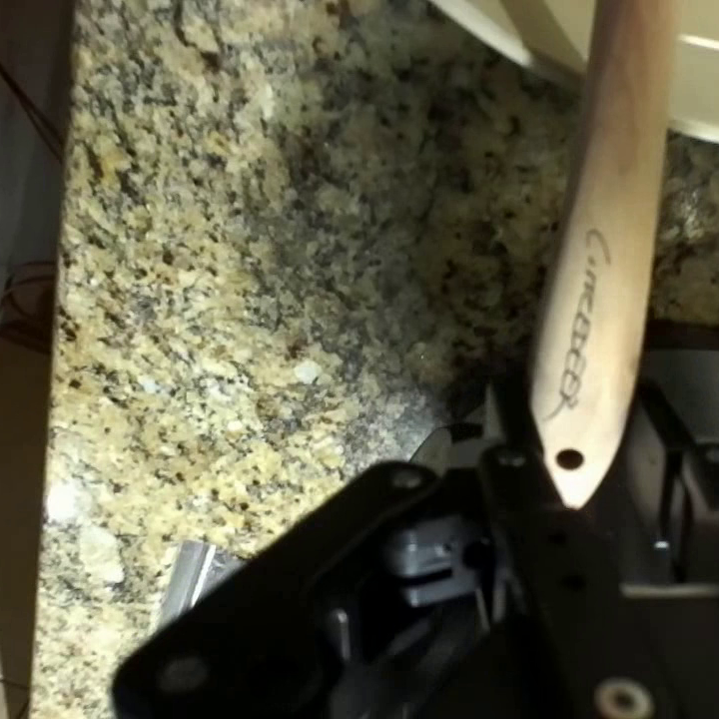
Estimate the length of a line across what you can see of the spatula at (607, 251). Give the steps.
Physical size ~ 1.9 cm
Edge pixels: (561, 244), (652, 258)
Apparent size = sqrt((652 - 561)**2 + (258 - 244)**2) = 92 px
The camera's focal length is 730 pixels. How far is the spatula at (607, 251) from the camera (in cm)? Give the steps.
Depth = focal length * physical size / apparent size = 730 * 1.9 / 92 = 15.1 cm
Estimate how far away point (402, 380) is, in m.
0.375
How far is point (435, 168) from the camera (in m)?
0.299
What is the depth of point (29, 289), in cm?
151.9
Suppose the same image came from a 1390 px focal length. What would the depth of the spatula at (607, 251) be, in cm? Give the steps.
Depth = focal length * physical size / apparent size = 1390 * 1.9 / 92 = 28.7 cm
